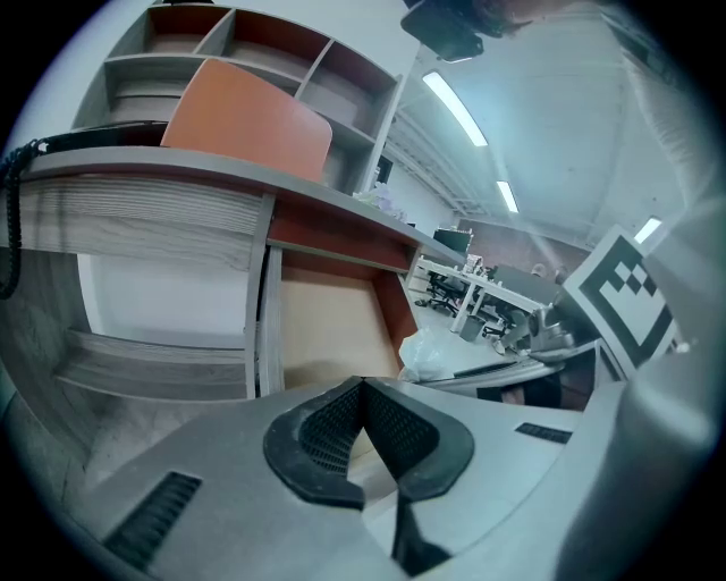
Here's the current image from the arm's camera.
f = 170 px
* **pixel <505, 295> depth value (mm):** 1561
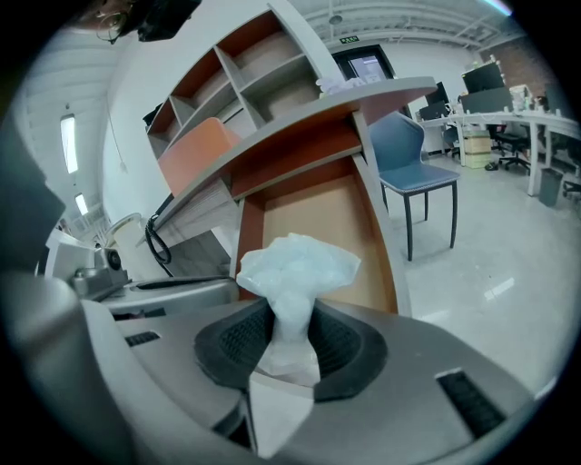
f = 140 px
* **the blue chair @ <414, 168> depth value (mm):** 643
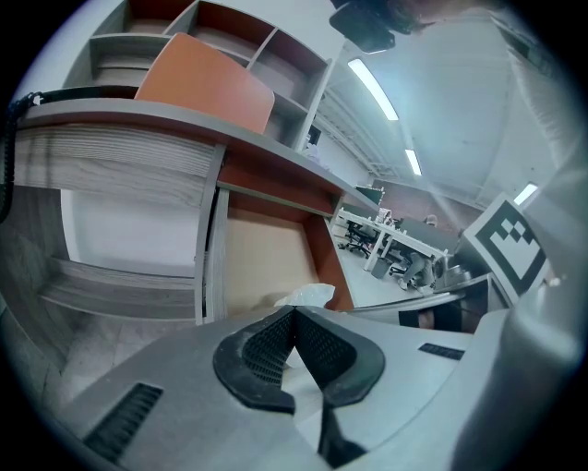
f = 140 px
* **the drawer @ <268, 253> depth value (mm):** 216
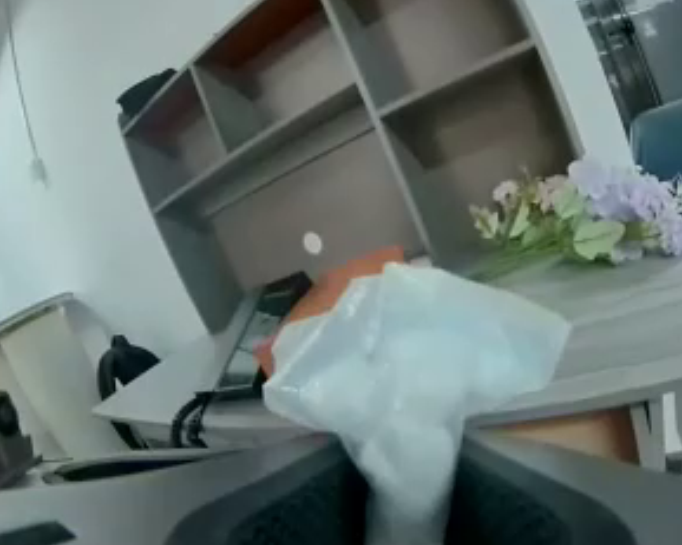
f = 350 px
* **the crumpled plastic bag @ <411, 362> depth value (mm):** 89
